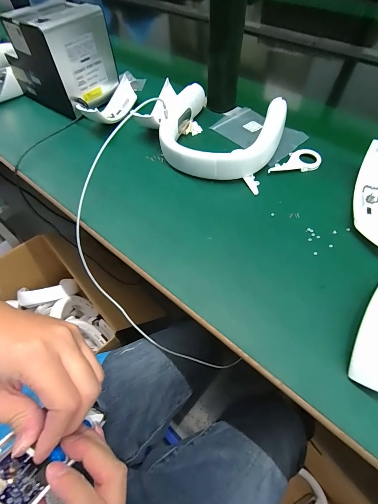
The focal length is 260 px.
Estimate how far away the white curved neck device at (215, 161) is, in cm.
43.1
